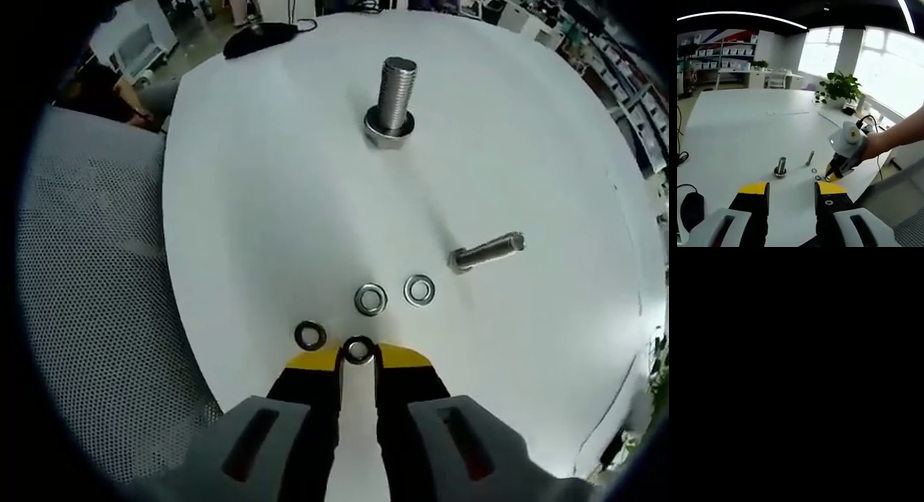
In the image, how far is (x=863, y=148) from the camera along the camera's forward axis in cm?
25.5

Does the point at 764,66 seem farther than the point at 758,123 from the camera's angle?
Yes

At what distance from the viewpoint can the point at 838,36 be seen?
288.4 centimetres

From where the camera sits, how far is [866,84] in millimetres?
2520

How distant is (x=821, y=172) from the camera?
1.234 ft

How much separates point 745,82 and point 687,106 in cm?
185.5

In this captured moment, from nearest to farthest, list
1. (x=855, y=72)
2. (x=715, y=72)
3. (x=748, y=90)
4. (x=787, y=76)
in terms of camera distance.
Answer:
(x=748, y=90) < (x=855, y=72) < (x=787, y=76) < (x=715, y=72)

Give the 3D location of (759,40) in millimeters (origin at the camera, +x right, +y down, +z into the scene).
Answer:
(-1700, -3672, 4096)

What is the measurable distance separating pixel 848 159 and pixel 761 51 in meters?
5.543

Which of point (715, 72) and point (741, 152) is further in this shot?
point (715, 72)

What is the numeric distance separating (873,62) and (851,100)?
83.76 inches

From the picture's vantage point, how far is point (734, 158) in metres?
0.333

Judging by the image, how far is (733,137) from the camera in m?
0.417

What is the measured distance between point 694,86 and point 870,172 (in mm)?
5110

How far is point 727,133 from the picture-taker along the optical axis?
0.425 m

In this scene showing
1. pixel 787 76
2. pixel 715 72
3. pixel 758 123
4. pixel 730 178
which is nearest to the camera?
pixel 730 178

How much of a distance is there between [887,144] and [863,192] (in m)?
0.206

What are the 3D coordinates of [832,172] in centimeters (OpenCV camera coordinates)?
(10.2, 14.9, 34.1)

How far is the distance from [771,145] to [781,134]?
9.0 centimetres

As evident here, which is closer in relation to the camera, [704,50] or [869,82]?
[869,82]

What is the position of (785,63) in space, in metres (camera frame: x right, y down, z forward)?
(-0.634, -2.760, 5.017)

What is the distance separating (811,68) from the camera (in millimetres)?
3941

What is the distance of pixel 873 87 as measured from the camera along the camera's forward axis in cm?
236.7
